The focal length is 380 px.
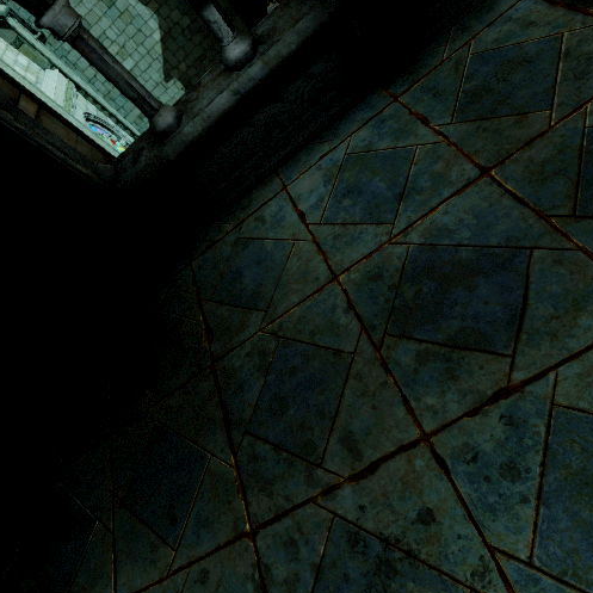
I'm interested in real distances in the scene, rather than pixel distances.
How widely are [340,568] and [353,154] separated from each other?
327 centimetres

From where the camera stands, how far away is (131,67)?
1258cm

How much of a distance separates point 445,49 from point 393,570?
13.8 feet

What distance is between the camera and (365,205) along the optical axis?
330 cm

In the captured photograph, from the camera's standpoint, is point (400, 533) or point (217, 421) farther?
point (217, 421)

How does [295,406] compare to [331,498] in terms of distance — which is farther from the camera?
[295,406]

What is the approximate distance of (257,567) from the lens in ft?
8.34

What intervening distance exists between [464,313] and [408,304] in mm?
376

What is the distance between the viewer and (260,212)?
4.02 meters

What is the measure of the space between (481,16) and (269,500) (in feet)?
14.9

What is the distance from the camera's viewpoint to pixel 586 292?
7.19ft

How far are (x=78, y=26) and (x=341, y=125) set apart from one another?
2.44 meters

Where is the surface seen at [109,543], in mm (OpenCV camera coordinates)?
(-1582, 2078, 3271)

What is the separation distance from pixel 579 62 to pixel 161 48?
13.4 meters

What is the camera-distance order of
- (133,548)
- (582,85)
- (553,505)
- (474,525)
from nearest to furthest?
(553,505) → (474,525) → (582,85) → (133,548)

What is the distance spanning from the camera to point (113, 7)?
1137 cm

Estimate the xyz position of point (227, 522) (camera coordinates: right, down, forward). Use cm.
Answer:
(-50, 161, 278)

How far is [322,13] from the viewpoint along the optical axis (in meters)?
3.23

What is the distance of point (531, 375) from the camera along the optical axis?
2172 mm

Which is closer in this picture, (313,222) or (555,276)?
(555,276)

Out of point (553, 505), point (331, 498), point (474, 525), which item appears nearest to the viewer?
point (553, 505)

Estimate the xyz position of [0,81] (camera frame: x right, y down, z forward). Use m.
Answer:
(-2.69, -1.96, 3.37)

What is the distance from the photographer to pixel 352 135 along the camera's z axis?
3.76 m
